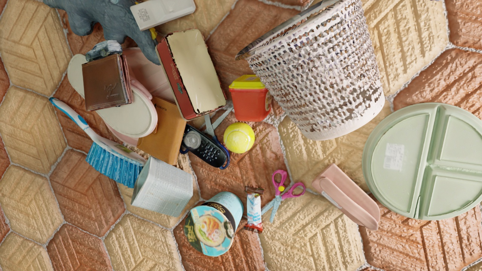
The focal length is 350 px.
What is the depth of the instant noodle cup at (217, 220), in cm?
74.6
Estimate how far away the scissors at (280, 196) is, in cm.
74.8
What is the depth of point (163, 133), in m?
0.736
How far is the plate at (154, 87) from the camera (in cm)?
79.0
